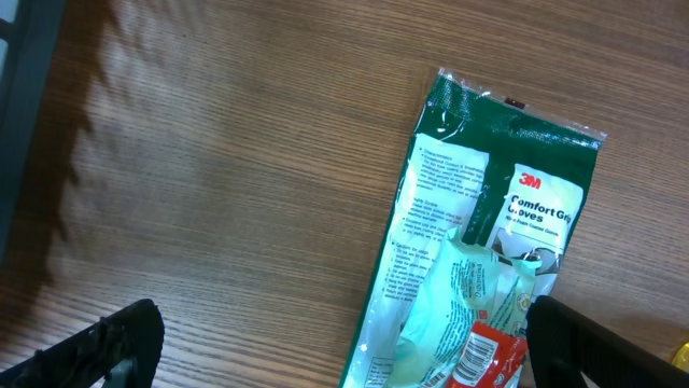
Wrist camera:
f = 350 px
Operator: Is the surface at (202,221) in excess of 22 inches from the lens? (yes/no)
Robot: No
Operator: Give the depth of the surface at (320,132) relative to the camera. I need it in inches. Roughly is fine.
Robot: It's 10 inches away.
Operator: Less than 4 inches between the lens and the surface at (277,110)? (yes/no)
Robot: No
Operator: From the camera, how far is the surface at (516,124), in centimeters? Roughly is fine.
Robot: The surface at (516,124) sits about 25 centimeters away.
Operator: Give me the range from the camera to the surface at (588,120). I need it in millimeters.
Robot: It's roughly 260 millimeters from the lens.
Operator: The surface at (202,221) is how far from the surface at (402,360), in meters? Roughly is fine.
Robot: I'd say 0.16 meters.
